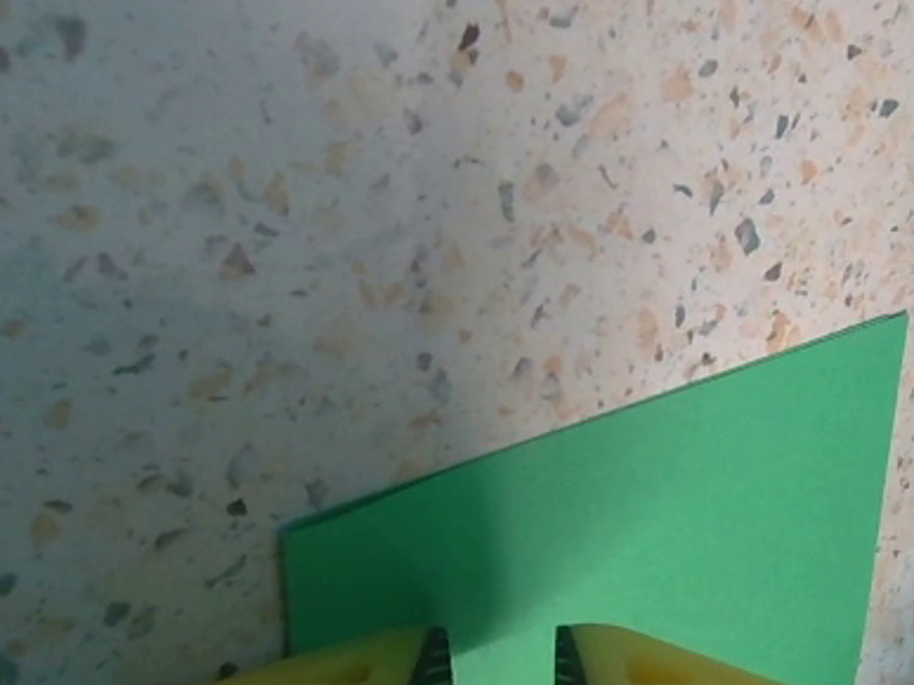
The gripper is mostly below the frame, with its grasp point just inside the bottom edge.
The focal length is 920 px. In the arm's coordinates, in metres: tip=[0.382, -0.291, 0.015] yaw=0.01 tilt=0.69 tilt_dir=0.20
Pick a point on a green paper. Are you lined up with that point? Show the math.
Green paper: pixel (702, 518)
Where the gripper would land if it went straight down: (470, 642)
Error right in the image: about 0.036 m
Error up in the image: about 0.002 m
Image right, in the arm's axes = (cos(yaw), sin(yaw)) = (cos(0.01), sin(0.01)) = (1.000, 0.010)
Image up, in the arm's axes = (-sin(yaw), cos(yaw)) = (-0.010, 1.000)
Move = error right * image right + error up * image up = 0.036 * (1.000, 0.010) + 0.002 * (-0.010, 1.000) = (0.036, 0.002) m
Target = tip + move = (0.382, -0.291) + (0.036, 0.002) = (0.418, -0.289) m
Distance to move = sqrt(0.036^2 + 0.002^2) = 0.036 m
Lined up (within 0.02 m)? 0.036 >= 0.02, so no
